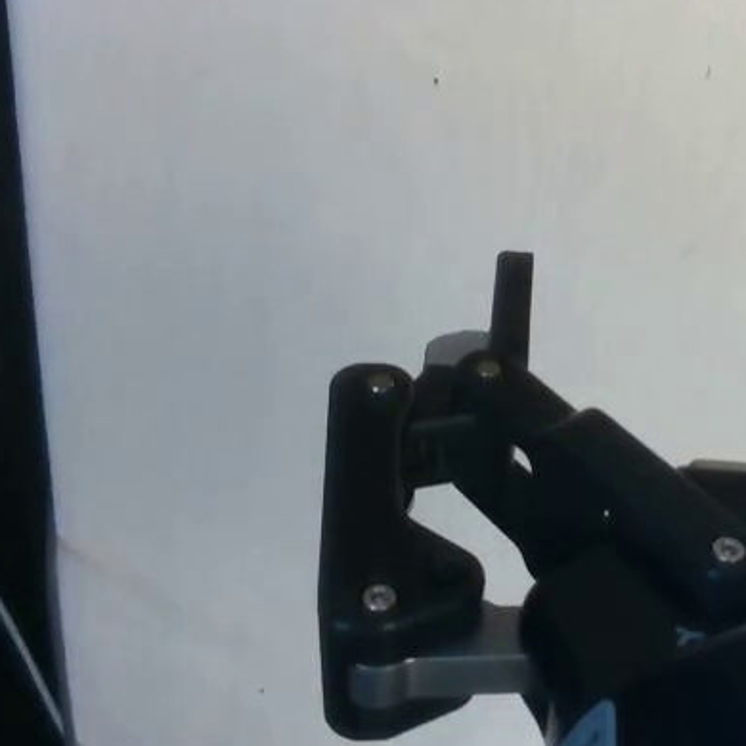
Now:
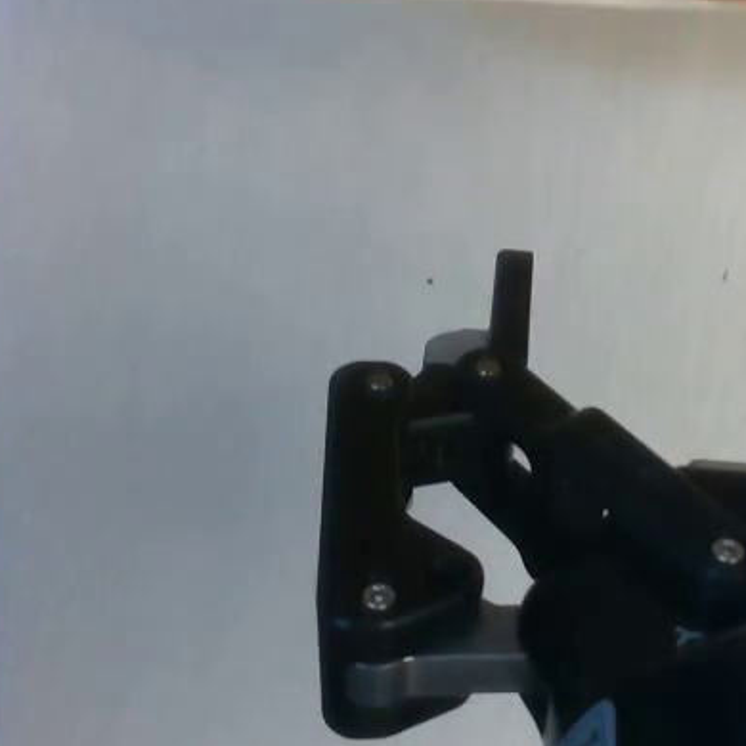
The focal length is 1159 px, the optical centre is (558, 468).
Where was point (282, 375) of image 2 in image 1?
[303, 182]
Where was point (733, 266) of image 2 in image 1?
[715, 70]
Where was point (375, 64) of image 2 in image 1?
out of view
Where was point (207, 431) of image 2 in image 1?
[238, 235]
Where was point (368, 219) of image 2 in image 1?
[377, 28]
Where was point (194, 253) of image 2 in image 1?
[219, 64]
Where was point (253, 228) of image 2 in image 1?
[272, 39]
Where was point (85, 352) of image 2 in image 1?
[124, 162]
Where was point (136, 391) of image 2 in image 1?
[172, 198]
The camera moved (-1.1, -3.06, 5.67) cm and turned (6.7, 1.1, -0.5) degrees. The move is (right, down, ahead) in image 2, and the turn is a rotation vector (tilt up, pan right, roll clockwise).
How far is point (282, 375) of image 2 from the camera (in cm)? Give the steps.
In image 1: (303, 182)
Lens distortion: small
Without the rotation = (303, 182) rotated by (-6.7, -1.1, 0.5) degrees = (287, 319)
Disparity in y = 319 - 375 = -56 px
Pixels from centre = 319 - 468 = -149 px
Depth = (focal length * move down - pixels from centre * move ahead) / disparity = (1159 * (-3.06) - (-149) * 5.67) / (-56) = (-3546.54 - (-844.83)) / (-56) = -2701.71 / (-56) = 48.2 cm
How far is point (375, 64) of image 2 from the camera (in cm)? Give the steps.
In image 1: out of view, so can't triangulate
Estimated depth ≈ 42.5 cm
